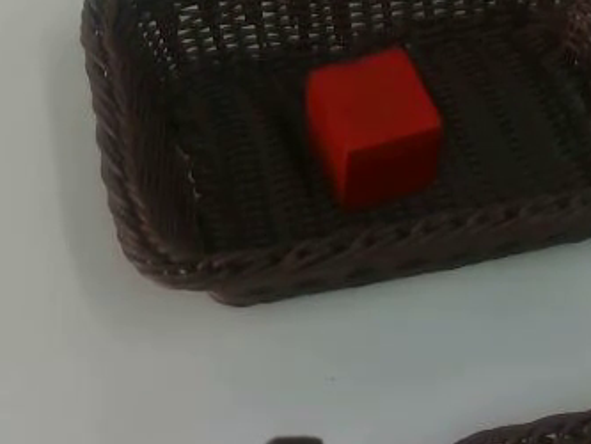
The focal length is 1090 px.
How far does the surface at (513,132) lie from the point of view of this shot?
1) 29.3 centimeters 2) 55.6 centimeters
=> 2
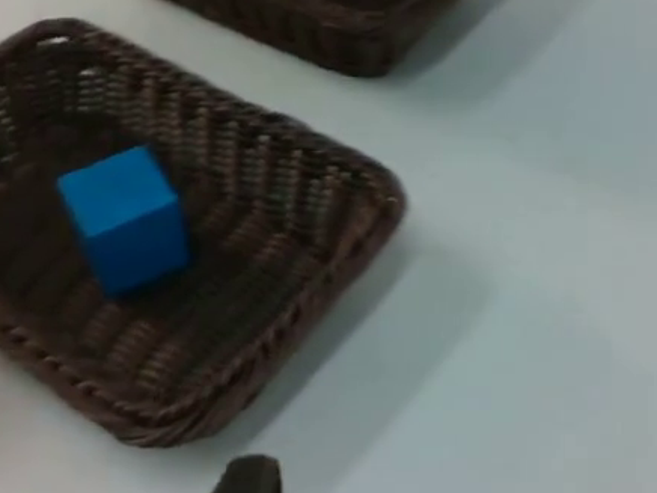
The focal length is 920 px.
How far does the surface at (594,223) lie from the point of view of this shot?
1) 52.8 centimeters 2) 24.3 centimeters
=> 1
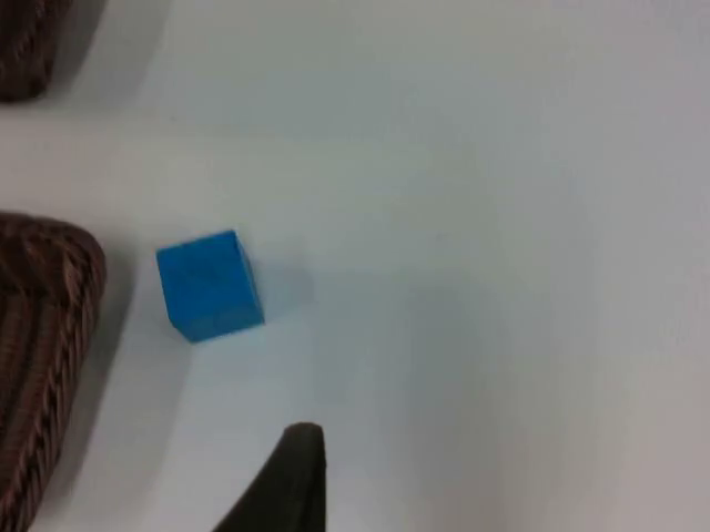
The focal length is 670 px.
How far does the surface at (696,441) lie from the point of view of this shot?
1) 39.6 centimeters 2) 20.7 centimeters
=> 1
